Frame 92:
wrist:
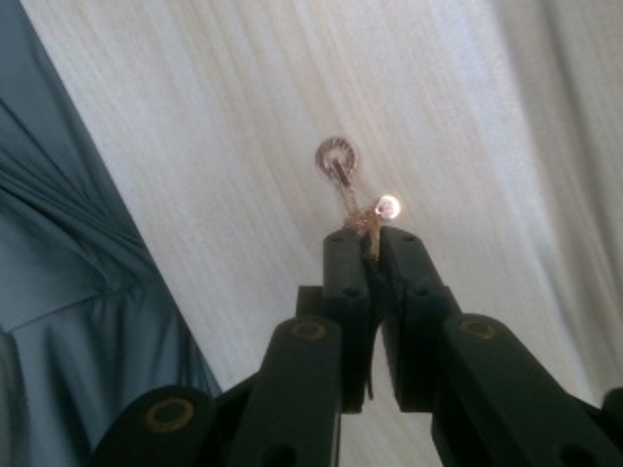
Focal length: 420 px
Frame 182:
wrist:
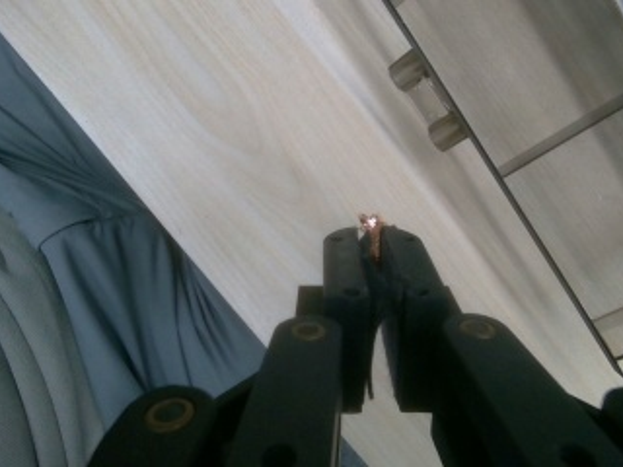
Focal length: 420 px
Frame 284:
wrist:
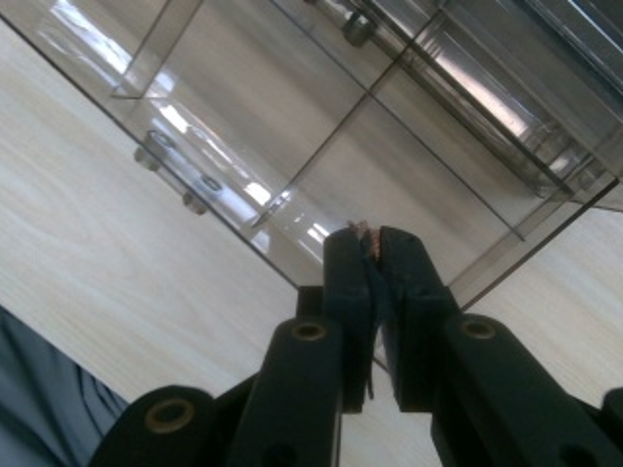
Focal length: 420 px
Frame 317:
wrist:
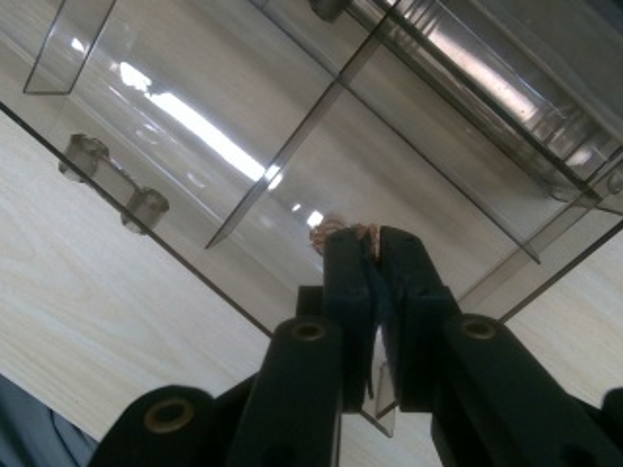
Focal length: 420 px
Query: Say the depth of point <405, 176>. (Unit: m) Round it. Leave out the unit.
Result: 0.16
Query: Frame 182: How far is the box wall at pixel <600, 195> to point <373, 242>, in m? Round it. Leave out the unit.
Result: 0.13
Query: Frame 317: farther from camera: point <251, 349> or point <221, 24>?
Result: point <251, 349>
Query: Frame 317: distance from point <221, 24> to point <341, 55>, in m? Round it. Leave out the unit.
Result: 0.05
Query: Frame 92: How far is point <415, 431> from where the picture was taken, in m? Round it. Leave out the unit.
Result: 0.14
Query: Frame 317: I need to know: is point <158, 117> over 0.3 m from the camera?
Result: No.
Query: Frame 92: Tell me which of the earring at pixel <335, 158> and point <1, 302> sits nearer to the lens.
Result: earring at pixel <335, 158>
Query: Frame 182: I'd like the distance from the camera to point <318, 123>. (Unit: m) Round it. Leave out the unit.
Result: 0.19
